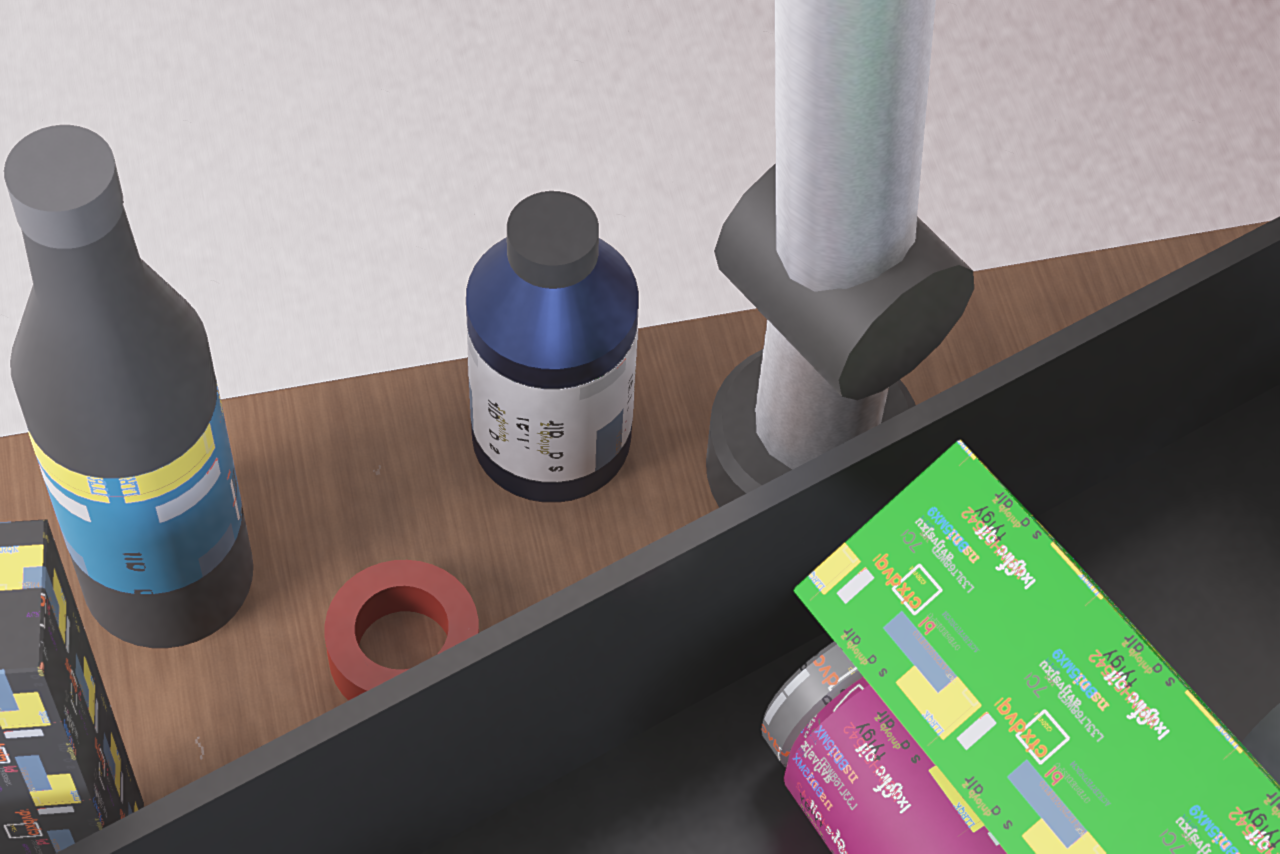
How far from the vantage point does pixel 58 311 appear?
71.2 cm

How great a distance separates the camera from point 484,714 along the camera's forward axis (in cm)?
75.9

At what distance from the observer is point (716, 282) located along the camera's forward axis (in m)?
1.870

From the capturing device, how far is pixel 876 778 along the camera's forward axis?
76.6cm

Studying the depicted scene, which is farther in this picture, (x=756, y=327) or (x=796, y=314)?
(x=756, y=327)

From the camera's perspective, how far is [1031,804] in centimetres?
63.6

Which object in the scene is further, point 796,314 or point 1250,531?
point 1250,531

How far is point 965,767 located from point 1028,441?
209 mm

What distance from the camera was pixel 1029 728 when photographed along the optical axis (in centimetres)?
64.3

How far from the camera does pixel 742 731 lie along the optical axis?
84.6cm

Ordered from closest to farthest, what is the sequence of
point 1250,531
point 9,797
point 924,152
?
point 9,797 < point 1250,531 < point 924,152

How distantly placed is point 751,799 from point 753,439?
12.6 centimetres

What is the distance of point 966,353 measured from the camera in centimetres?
93.5

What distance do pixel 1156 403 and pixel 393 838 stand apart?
305 millimetres

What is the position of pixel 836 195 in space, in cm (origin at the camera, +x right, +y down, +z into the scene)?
(5.7, -6.7, 72.1)

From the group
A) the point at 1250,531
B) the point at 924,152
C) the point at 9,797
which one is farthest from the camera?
the point at 924,152

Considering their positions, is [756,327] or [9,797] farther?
[756,327]

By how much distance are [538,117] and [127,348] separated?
4.085 feet

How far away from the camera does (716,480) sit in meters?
0.882

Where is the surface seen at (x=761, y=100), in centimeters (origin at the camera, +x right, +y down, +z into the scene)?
(9.6, -25.8, 196.5)

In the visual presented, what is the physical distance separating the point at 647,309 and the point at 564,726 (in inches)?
42.11

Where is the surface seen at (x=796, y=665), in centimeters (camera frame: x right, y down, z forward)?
(5.4, 8.3, 86.0)

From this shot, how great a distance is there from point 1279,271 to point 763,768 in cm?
24.2
